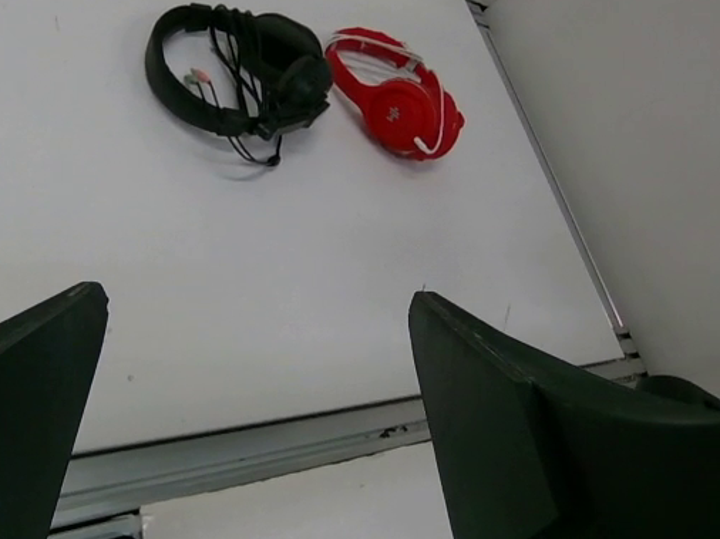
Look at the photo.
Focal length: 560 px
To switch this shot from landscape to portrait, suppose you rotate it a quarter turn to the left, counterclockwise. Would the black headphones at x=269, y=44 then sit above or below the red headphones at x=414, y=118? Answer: below
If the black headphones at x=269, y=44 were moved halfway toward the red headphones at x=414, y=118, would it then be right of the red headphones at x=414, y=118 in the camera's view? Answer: no
